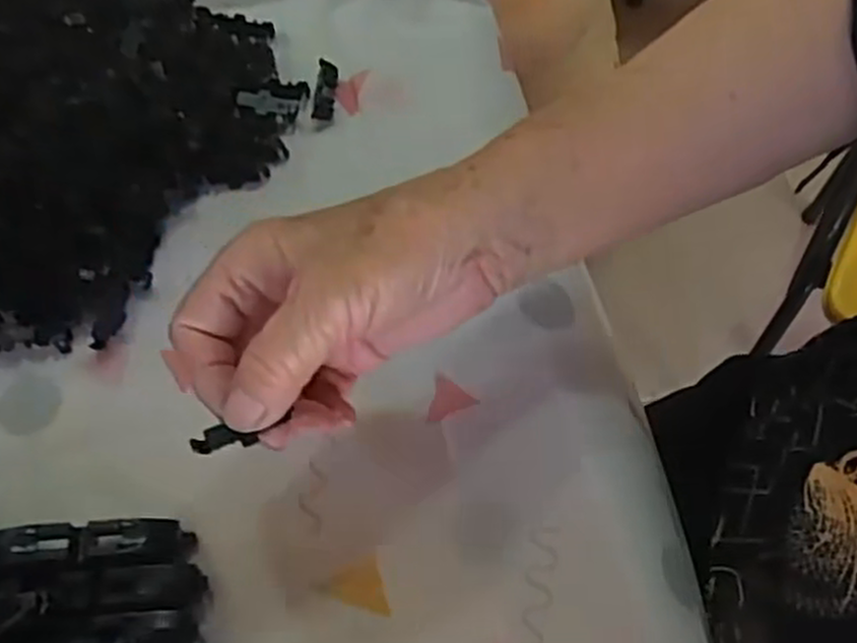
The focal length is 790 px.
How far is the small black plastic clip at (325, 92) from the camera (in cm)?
43.3
